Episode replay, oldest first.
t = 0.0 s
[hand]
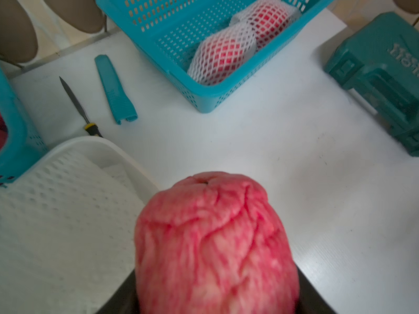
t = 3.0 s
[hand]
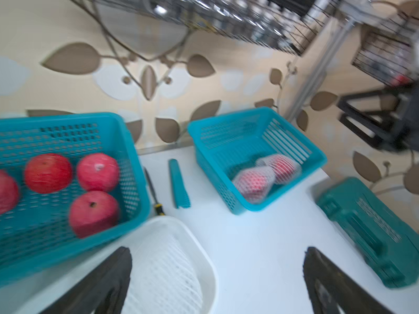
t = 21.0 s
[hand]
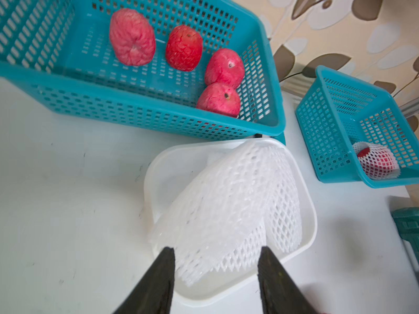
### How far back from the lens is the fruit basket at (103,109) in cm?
about 21.8 centimeters

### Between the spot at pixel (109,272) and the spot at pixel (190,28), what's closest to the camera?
the spot at pixel (109,272)

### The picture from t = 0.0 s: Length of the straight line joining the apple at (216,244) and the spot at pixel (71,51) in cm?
about 42.6 centimeters

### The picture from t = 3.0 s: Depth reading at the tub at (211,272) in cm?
about 27.8 centimeters

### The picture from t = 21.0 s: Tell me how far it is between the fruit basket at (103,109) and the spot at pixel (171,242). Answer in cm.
about 16.8 centimeters

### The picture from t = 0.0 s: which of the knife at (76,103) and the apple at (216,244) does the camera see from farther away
the knife

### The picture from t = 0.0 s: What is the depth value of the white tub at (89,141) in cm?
about 21.0 centimeters

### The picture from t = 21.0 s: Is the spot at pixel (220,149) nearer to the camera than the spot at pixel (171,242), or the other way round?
the spot at pixel (171,242)

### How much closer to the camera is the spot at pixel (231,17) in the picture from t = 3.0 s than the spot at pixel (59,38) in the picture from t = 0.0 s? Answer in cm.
10.9 centimeters

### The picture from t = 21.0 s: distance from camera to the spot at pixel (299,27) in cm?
about 36.9 centimeters

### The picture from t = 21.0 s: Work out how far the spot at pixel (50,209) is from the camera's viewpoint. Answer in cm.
about 20.5 centimeters

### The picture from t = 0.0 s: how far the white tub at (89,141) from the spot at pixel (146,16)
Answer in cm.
about 24.9 centimeters

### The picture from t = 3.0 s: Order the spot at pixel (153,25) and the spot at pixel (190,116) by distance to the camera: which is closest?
the spot at pixel (153,25)

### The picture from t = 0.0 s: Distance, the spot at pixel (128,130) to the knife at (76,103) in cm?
about 9.6 centimeters

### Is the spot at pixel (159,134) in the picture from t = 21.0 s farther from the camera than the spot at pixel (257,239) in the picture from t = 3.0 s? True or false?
false

